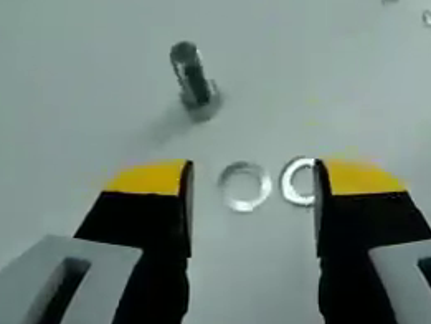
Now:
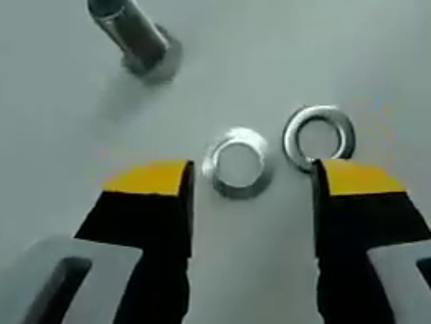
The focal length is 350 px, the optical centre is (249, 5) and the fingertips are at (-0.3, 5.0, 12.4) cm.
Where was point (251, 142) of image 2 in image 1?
[259, 175]
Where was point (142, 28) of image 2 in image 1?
[200, 78]
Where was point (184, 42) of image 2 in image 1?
[225, 93]
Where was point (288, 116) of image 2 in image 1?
[288, 161]
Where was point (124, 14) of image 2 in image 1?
[192, 64]
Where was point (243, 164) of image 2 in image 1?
[249, 189]
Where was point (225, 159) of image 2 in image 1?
[237, 183]
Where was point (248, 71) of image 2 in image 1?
[268, 125]
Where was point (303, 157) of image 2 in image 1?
[294, 193]
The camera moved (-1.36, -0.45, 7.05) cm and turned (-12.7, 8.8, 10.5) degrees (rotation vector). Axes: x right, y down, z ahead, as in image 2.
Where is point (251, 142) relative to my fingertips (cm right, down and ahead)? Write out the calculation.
Same point in image 1: (259, 175)
Lens distortion: too large to triangulate
Depth by eye ≈ 16.6 cm
Right of the camera ≈ 0.1 cm
Down from the camera ≈ 6.8 cm
From the fingertips = (right, down, depth) − fingertips = (0.1, 6.8, 16.6) − (-0.3, 5.0, 12.4) = (0.4, 1.8, 4.2) cm
Between the fingers? no
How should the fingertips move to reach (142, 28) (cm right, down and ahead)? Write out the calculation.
Same point in image 1: (200, 78)
Lens distortion: too large to triangulate
Depth by eye ≈ 15.3 cm
Right of the camera = (x − centre x) × depth ÷ focal length = (142 − 249) × 15.3 ÷ 350 = -4.7 cm
Down from the camera = (y − centre y) × depth ÷ focal length = (28 − 5) × 15.3 ÷ 350 = 1.0 cm
From the fingertips = (right, down, depth) − fingertips = (-4.7, 1.0, 15.3) − (-0.3, 5.0, 12.4) = (-4.4, -4.0, 2.9) cm
Between the fingers? no
